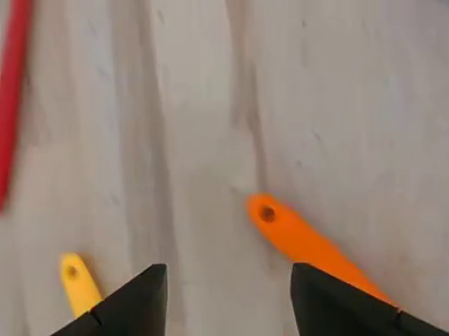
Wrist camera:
Prompt: i need the depth for the orange spatula at pixel (313, 249)
A rough figure will do.
Response: Approximately 17 centimeters

Prompt: Please say if the orange spatula at pixel (313, 249) is on the left or right of the tool.
Response: Right

